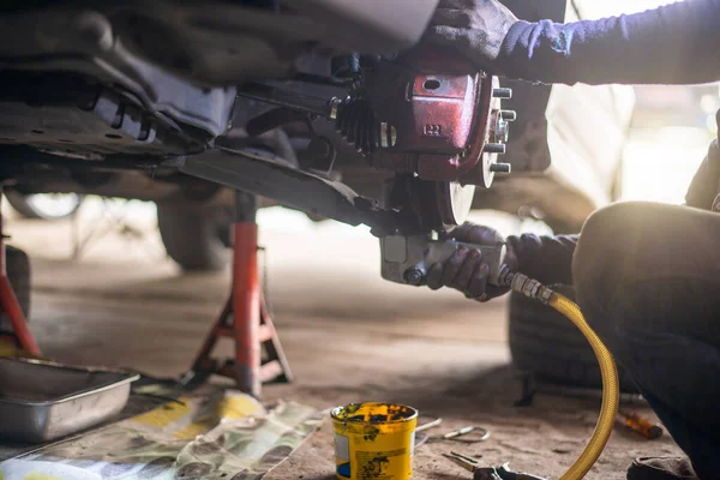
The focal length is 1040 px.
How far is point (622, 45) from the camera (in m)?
1.314
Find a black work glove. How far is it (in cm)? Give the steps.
Pixel: (471, 264)
Edge pixels: (436, 289), (499, 234)
Size in pixels = √((499 - 436)² + (289 - 234)²) = 84 px
Real size ≈ 12.8 cm
Distance = focal length · real size / size in pixels = 1040 · 12.8 / 84 = 158.5 cm
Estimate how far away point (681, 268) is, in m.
1.197
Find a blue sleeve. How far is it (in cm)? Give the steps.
Pixel: (545, 257)
Edge pixels: (508, 243), (571, 265)
Size in pixels = √((571 - 508)² + (265 - 243)²) = 67 px
Real size ≈ 10.7 cm
Distance = focal length · real size / size in pixels = 1040 · 10.7 / 67 = 166.1 cm
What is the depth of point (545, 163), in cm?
176.9
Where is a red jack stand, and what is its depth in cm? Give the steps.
Pixel: (243, 316)
Edge pixels: (243, 390), (247, 193)
Size in pixels = √((247 - 243)² + (390 - 193)²) = 197 px
Real size ≈ 40.0 cm
Distance = focal length · real size / size in pixels = 1040 · 40.0 / 197 = 211.2 cm
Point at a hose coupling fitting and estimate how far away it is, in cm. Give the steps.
Pixel: (525, 285)
Edge pixels: (499, 274), (550, 297)
Size in pixels = √((550 - 499)² + (297 - 274)²) = 56 px
Real size ≈ 8.3 cm
Distance = focal length · real size / size in pixels = 1040 · 8.3 / 56 = 154.1 cm
